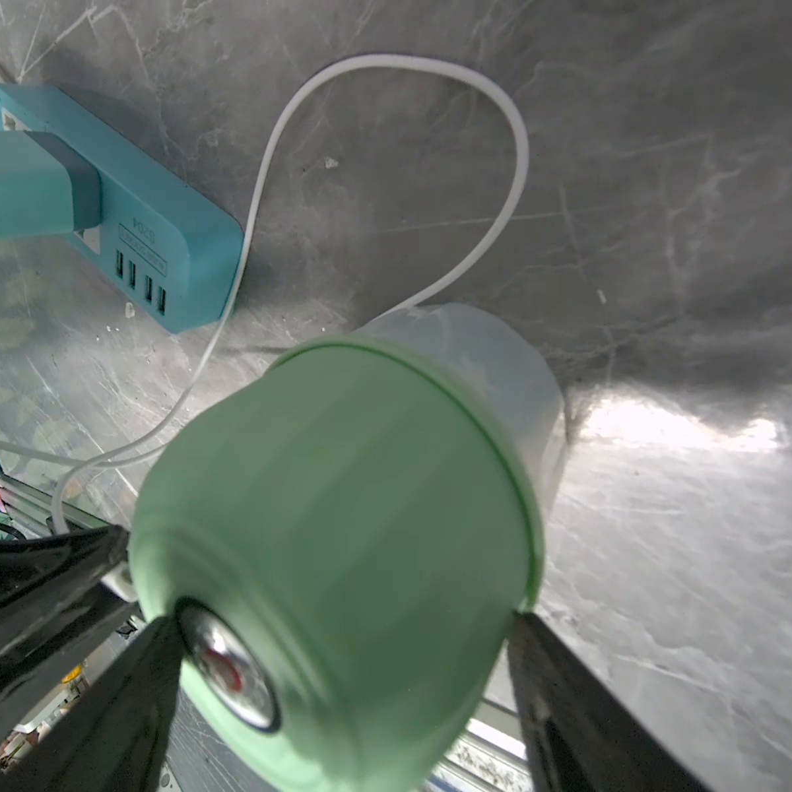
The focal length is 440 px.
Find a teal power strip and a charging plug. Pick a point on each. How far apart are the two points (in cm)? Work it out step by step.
Teal power strip: at (162, 243), depth ~ 18.1 cm
Charging plug: at (33, 188), depth ~ 17.8 cm
Offset across the image ~ 5.5 cm
Depth offset = 18.1 - 17.8 = 0.3 cm
Straight-line distance = sqrt(offset across the image**2 + depth offset**2) = sqrt(5.5**2 + 0.3**2) = 5.5 cm
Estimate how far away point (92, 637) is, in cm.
15.5
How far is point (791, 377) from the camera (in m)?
0.10
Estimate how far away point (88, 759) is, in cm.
7.2
